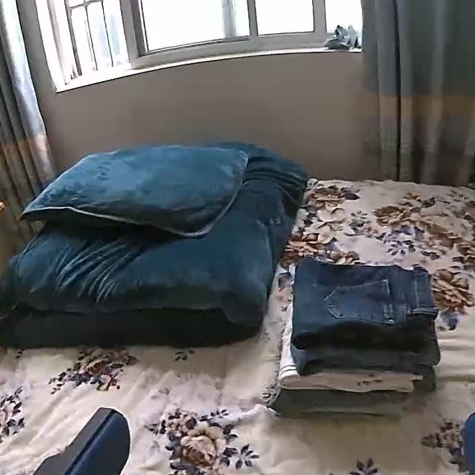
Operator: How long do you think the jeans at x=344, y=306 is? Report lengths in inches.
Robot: Probably 9.9 inches.
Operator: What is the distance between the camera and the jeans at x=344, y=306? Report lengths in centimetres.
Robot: Close to 71.6 centimetres.
